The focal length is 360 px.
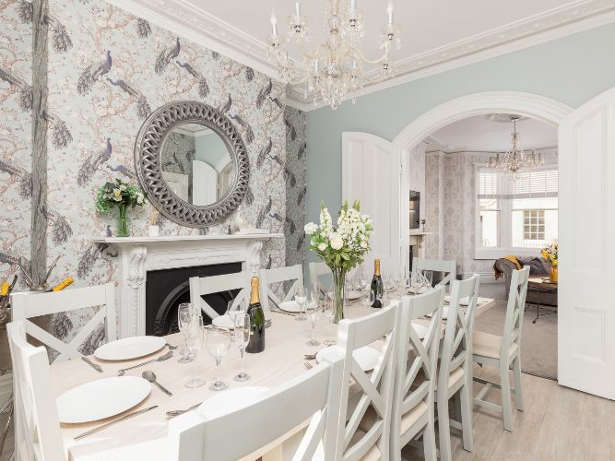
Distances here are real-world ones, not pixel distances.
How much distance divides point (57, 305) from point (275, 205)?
2.56 metres

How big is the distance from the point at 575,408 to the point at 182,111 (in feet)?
12.5

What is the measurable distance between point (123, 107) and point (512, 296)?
3.04m

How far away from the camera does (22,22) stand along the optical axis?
2.61 m

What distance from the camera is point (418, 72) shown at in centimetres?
378

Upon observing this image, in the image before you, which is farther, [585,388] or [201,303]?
[585,388]

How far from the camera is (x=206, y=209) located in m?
3.28

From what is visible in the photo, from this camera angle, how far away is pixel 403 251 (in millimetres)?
3937

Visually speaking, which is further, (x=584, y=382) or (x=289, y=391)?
(x=584, y=382)

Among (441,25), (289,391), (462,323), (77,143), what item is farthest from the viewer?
(441,25)

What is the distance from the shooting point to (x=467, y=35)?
3.20 m

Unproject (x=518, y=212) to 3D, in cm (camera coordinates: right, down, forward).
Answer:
(483, -41, 810)

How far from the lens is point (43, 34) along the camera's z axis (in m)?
2.49

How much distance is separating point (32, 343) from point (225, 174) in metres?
1.98

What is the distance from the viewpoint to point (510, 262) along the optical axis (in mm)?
5539

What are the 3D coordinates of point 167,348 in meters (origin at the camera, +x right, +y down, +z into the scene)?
(-0.62, 0.52, 1.59)

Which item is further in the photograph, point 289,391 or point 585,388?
point 585,388

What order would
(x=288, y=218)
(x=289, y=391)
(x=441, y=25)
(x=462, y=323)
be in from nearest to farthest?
(x=289, y=391), (x=462, y=323), (x=441, y=25), (x=288, y=218)

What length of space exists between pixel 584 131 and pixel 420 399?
251 centimetres

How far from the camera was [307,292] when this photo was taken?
82.2 inches

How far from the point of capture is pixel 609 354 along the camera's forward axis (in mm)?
2600

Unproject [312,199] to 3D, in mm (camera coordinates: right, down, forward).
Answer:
(66, -423, 4910)

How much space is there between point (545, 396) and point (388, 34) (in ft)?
9.17
